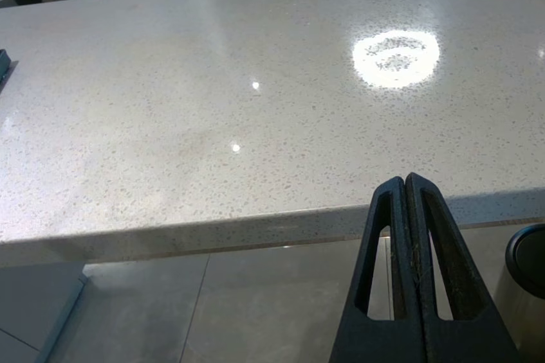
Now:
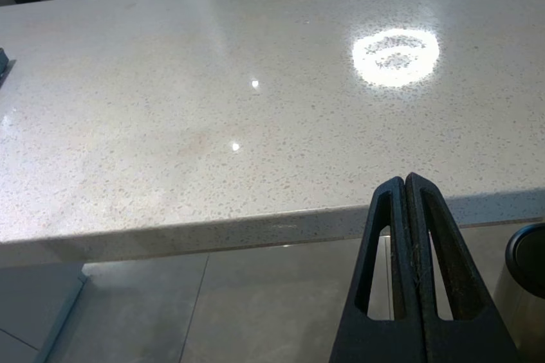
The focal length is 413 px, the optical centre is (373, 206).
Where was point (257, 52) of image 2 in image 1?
[258, 53]
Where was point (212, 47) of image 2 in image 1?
[213, 48]
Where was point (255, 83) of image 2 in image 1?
[255, 84]
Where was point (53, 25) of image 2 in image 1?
[54, 26]
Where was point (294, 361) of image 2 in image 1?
[294, 362]
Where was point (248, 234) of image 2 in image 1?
[249, 234]
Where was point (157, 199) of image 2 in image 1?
[159, 199]
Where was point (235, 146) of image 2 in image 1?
[236, 147]
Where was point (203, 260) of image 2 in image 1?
[203, 261]
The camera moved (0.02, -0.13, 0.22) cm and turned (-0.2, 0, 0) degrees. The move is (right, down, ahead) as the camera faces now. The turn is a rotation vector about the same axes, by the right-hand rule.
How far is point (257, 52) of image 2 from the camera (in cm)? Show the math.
Match in image 1: (258, 53)
Lens distortion: small
Without the rotation = (258, 53) rotated by (0.2, 0, 0) degrees = (258, 51)
Shift in x = 258 − 257 = 1 px, too small to triangulate
Depth by eye ≈ 54.0 cm
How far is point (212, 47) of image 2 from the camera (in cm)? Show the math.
Match in image 1: (213, 48)
Lens distortion: small
Without the rotation = (213, 48) rotated by (0.2, 0, 0) degrees = (213, 46)
Shift in x = 213 − 212 = 1 px, too small to triangulate
Depth by eye ≈ 56.7 cm
